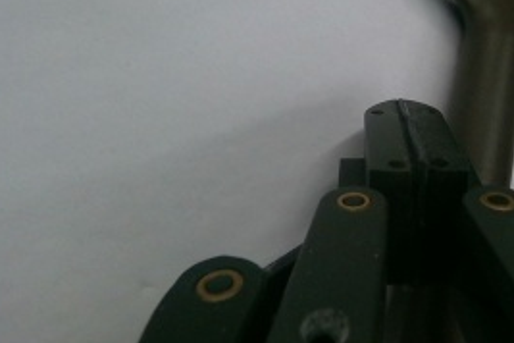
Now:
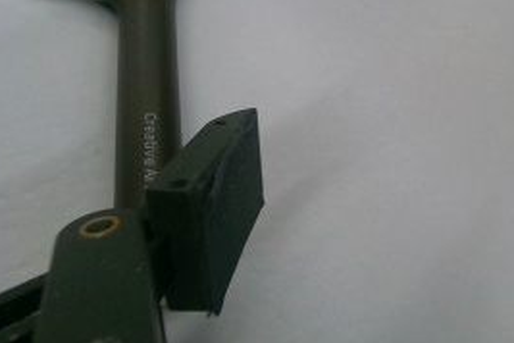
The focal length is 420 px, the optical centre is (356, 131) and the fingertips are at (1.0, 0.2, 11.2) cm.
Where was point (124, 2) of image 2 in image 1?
[475, 14]
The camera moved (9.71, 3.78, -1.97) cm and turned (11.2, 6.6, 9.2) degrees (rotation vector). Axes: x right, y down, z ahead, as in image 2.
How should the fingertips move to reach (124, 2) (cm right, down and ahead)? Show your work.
Match in image 1: (475, 14)
Lens distortion: small
Corrected for the turn = (475, 14) rotated by (-11.2, -6.6, -9.2) degrees = (408, 88)
Disparity in x = 408 - 124 = 284 px
Pixels from centre = 408 - 356 = 52 px
Depth = (focal length · move right - pixels from centre · move ahead) / disparity = (420 · 9.71 - 52 · (-1.97)) / 284 = (4078.2 - (-102.44)) / 284 = 4180.64 / 284 = 14.7 cm
Right of the camera = (x - centre x) · depth / focal length = (124 - 356) · 14.7 / 420 = -8.1 cm
Down from the camera = (y - centre y) · depth / focal length = (2 - 131) · 14.7 / 420 = -4.5 cm
Offset = (right, down, depth) - fingertips = (-8.1, -4.5, 14.7) - (1.0, 0.2, 11.2) = (-9.1, -4.7, 3.5) cm
Between the fingers? no
